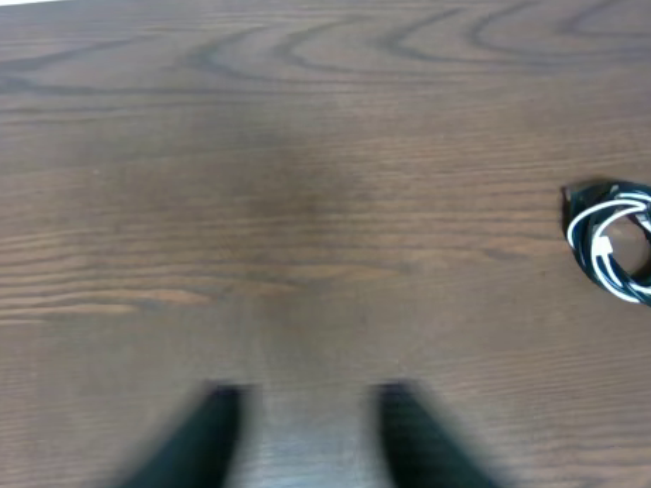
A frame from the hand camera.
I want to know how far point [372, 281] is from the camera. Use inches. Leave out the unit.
15.5
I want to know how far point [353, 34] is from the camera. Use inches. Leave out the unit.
18.9
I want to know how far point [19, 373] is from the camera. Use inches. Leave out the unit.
14.0
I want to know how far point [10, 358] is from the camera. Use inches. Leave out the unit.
14.1
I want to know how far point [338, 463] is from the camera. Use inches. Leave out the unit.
13.7
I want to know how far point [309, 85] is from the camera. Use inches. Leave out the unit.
18.0
